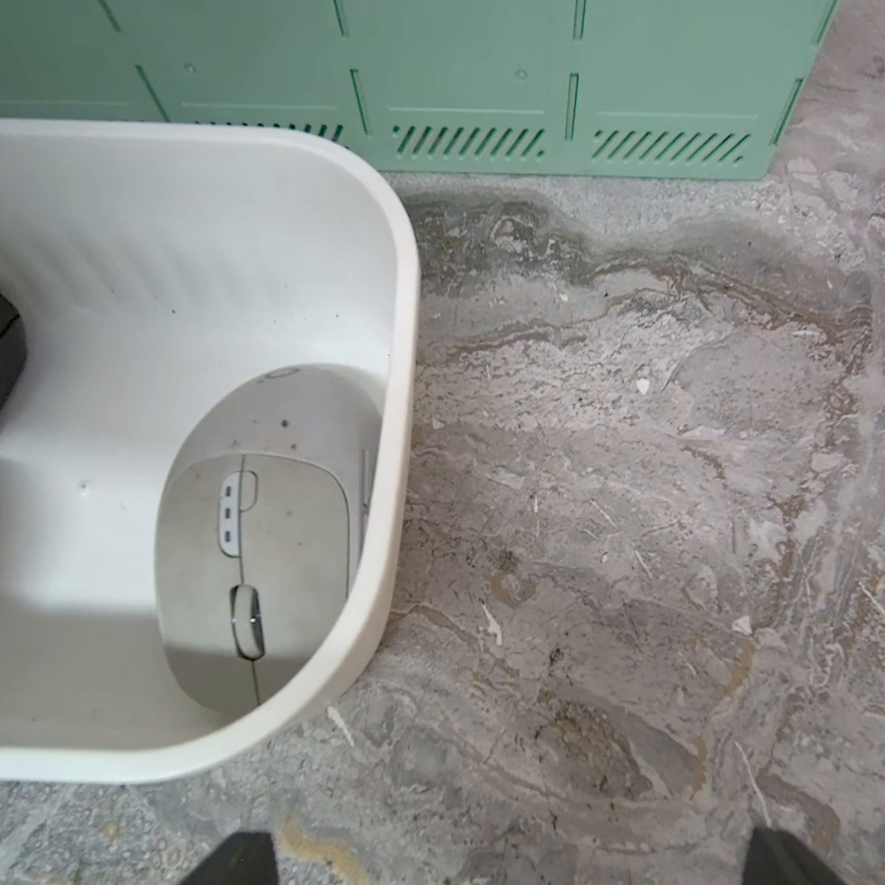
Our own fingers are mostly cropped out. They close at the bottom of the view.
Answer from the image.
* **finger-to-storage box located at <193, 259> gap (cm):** 22.2
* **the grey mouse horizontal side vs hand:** left
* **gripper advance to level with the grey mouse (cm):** 8.9
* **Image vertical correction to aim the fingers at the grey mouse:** up
